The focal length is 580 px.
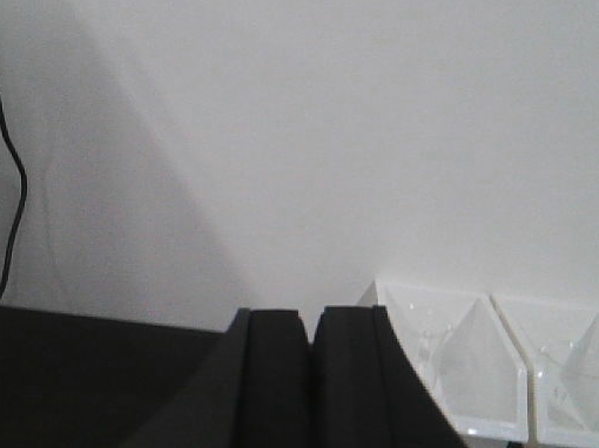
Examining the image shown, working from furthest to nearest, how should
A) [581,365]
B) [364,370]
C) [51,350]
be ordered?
[51,350]
[581,365]
[364,370]

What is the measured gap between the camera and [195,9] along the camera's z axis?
2.375 feet

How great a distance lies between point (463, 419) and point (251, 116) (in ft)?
1.448

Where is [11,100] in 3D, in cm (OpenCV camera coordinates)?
(-38.0, -16.4, 77.4)

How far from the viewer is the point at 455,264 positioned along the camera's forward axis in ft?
2.633

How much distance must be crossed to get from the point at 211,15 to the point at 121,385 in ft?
1.536

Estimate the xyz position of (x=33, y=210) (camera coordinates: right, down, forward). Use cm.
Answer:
(-36.9, -1.9, 81.9)

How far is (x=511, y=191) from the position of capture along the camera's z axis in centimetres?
76.5

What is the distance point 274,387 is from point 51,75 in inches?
30.36

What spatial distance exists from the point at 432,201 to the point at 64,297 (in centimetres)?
54.5

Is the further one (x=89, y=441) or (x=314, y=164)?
(x=314, y=164)

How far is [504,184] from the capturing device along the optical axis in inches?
30.02

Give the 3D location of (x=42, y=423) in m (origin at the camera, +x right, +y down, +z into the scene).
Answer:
(-0.274, 0.214, 0.641)

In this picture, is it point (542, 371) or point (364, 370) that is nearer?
point (364, 370)

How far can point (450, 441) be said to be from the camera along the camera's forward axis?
0.254 feet

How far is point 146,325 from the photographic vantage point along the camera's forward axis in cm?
84.8

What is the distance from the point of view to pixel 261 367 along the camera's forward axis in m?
0.097

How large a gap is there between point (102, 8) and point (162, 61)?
96mm

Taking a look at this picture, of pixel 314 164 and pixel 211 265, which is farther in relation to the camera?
pixel 211 265

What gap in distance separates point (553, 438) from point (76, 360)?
56.5 cm

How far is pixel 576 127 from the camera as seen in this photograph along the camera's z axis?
733mm

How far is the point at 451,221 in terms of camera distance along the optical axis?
783mm

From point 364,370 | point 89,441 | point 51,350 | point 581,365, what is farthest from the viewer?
point 51,350
